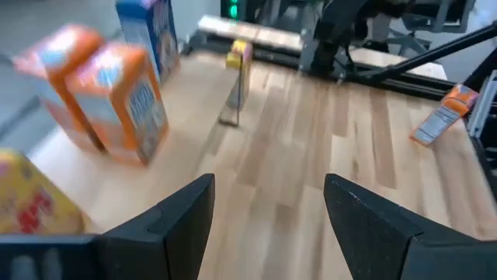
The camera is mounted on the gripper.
One statement says the orange box near column 112, row 85 is right of the image centre; another says it is left. Which should be rejected, the second or the first? Answer: the first
If the left and right halves of the photo were swapped, would the orange box near column 112, row 85 end up in the right half? Answer: yes
